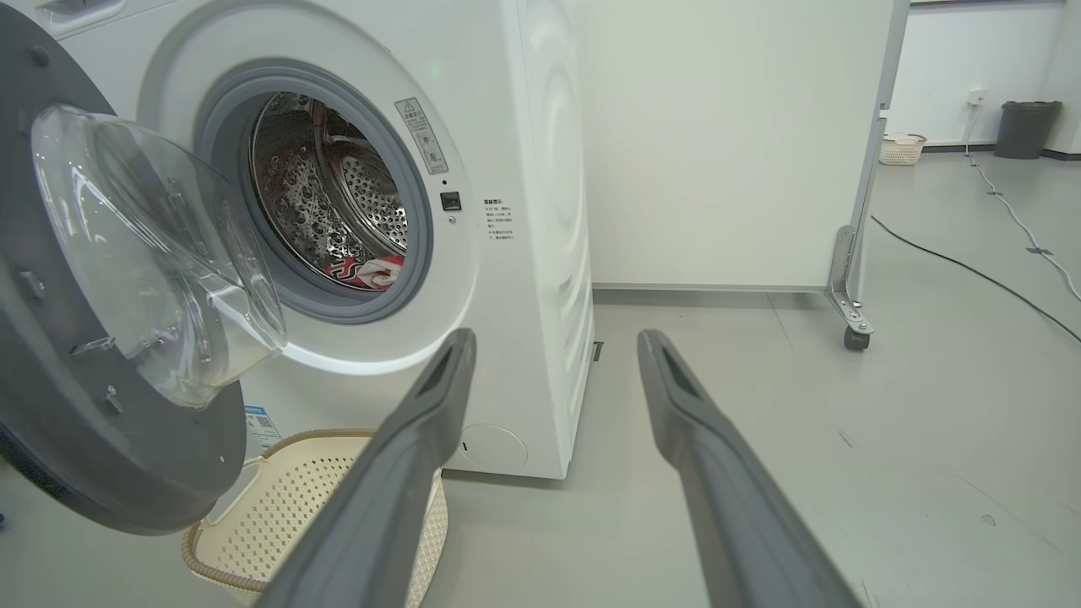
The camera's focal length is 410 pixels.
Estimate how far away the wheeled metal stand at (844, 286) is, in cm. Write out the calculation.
Physical size ~ 25.2 cm
Endpoints: (836, 240), (855, 350)
Size in pixels = sqrt((855 - 836)**2 + (350 - 240)**2) = 112 px
Distance = focal length * physical size / size in pixels = 410 * 25.2 / 112 = 92.2 cm
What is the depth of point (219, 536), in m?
0.50
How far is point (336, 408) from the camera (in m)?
0.65
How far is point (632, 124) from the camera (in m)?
0.87
